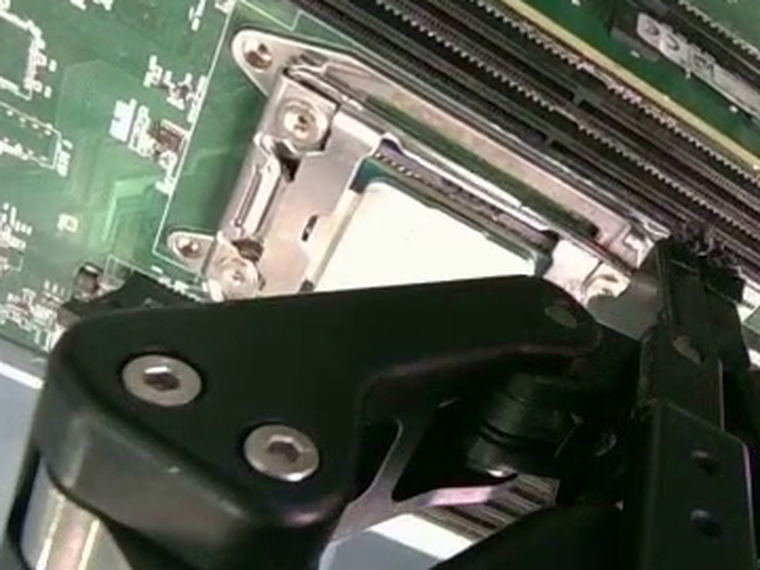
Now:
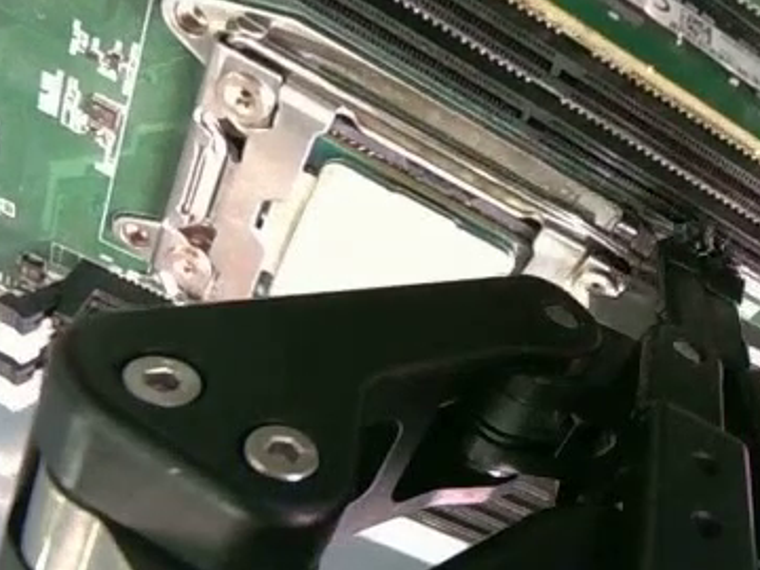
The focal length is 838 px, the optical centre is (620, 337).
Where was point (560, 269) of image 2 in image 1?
[575, 277]
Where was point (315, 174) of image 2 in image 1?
[360, 192]
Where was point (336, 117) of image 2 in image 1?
[382, 141]
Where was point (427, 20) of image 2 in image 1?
[465, 57]
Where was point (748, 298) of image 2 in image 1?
[743, 300]
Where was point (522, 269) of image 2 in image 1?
[541, 275]
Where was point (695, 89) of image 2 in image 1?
[702, 115]
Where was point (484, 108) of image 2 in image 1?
[513, 133]
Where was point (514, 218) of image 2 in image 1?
[535, 231]
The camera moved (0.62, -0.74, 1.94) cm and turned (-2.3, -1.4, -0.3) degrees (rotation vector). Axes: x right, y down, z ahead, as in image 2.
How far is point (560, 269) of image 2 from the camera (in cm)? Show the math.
Match in image 1: (575, 277)
Lens distortion: small
Corrected for the turn = (575, 277) rotated by (2.3, 1.4, 0.3) degrees = (596, 243)
Shift in x = 596 - 560 = 36 px
Pixels from centre = 596 - 620 = -24 px
Depth = (focal length · move right - pixels from centre · move ahead) / shift = (838 · 0.62 - (-24) · 1.94) / 36 = (519.56 - (-46.56)) / 36 = 566.12 / 36 = 15.7 cm
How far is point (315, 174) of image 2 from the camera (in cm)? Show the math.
Match in image 1: (360, 192)
Lens distortion: small
Corrected for the turn = (360, 192) rotated by (2.3, 1.4, 0.3) degrees = (381, 157)
Shift in x = 381 - 315 = 66 px
Pixels from centre = 381 - 620 = -239 px
Depth = (focal length · move right - pixels from centre · move ahead) / shift = (838 · 0.62 - (-239) · 1.94) / 66 = (519.56 - (-463.66)) / 66 = 983.22 / 66 = 14.9 cm
